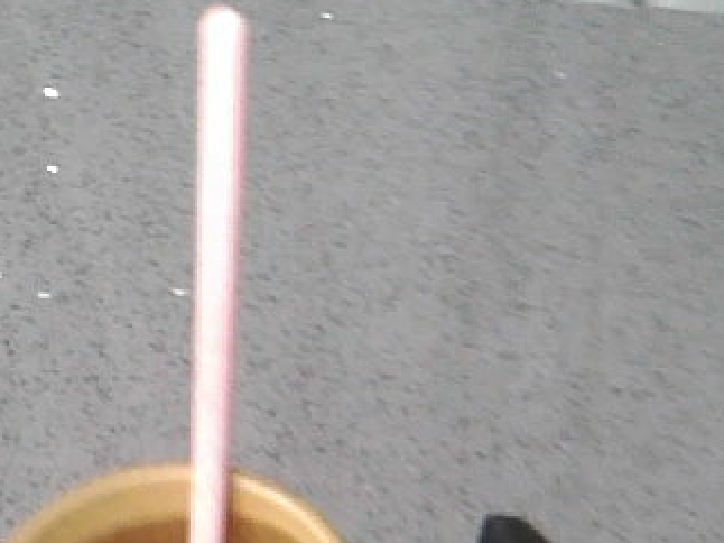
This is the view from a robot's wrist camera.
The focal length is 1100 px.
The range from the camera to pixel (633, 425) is 38.3 cm.
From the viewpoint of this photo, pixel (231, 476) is 22.3 cm away.
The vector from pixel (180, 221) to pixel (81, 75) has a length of 10.3 cm.
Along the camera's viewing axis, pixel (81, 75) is 49.3 cm out.
